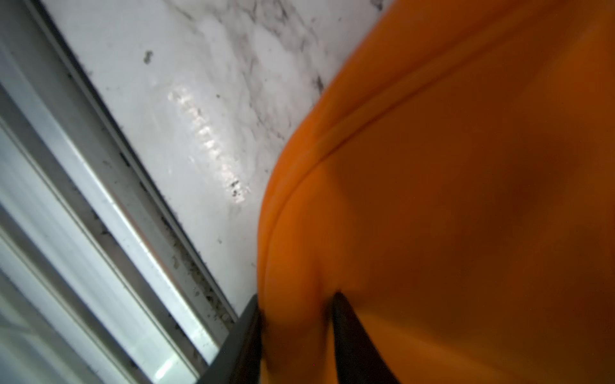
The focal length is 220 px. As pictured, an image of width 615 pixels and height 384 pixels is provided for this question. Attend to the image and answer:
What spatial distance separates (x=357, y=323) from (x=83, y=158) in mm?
113

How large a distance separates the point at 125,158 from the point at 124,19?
0.044m

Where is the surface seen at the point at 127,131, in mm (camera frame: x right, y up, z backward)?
(-61, 18, -76)

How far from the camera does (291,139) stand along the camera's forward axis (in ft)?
0.244

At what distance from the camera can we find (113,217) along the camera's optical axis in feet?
0.270

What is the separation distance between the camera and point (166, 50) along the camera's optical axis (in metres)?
0.070

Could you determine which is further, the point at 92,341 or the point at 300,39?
the point at 92,341

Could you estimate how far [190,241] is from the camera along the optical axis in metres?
0.088

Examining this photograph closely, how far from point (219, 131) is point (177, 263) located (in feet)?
0.188

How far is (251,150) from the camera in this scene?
7.9 centimetres

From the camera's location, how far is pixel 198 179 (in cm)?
8.0

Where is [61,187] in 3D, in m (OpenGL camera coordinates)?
(-0.091, 0.000, -0.082)

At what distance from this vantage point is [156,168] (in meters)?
0.079

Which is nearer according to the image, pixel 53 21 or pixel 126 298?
pixel 53 21

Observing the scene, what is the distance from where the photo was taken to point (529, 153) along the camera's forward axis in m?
0.074

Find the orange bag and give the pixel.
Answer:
(465, 199)

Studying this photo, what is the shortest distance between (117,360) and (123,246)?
57 millimetres
